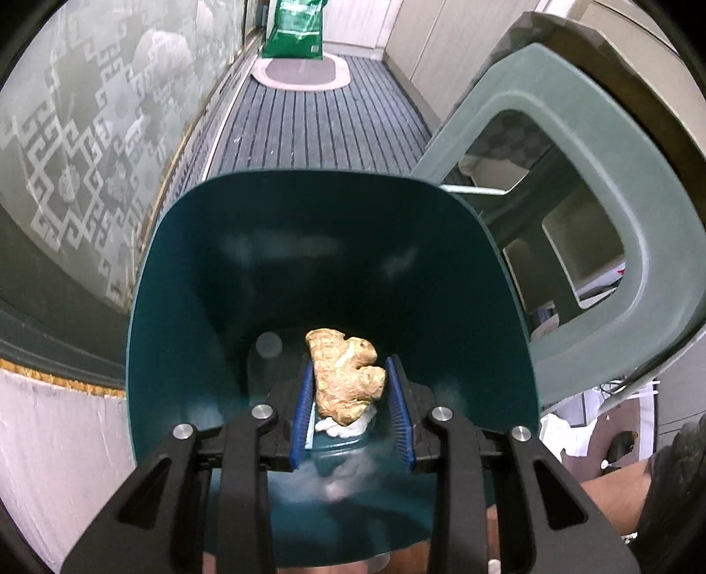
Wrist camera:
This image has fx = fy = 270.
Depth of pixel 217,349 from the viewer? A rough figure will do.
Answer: 0.24 m, roughly.
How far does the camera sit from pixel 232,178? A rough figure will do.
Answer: It's roughly 0.15 m from the lens.
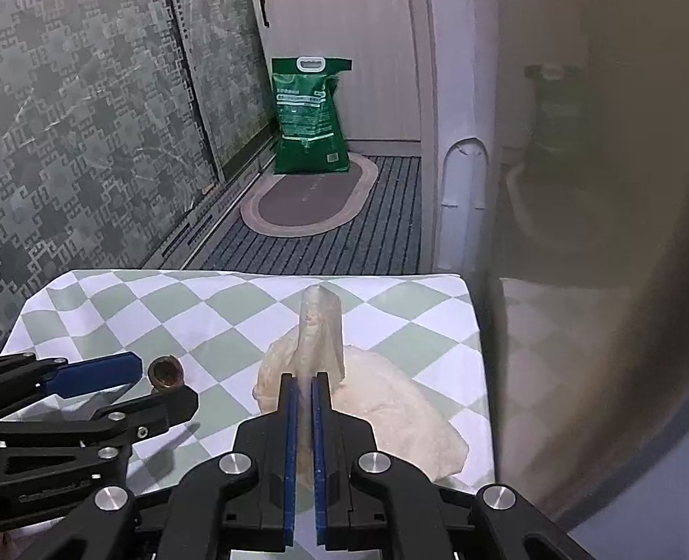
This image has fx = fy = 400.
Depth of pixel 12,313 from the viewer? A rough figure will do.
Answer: 0.50 m, roughly.
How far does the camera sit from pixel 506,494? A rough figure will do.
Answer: It's roughly 0.07 m from the lens.
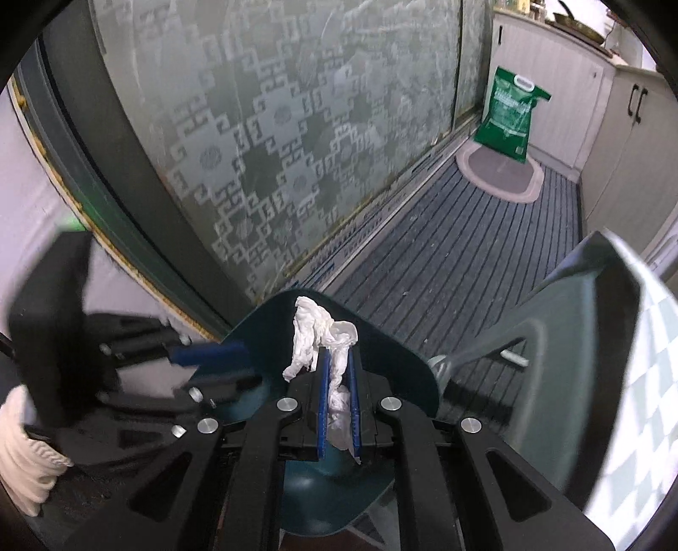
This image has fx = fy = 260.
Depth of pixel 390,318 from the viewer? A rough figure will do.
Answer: 0.57 m, roughly.
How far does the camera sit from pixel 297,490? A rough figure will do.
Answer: It's roughly 0.38 m from the lens.
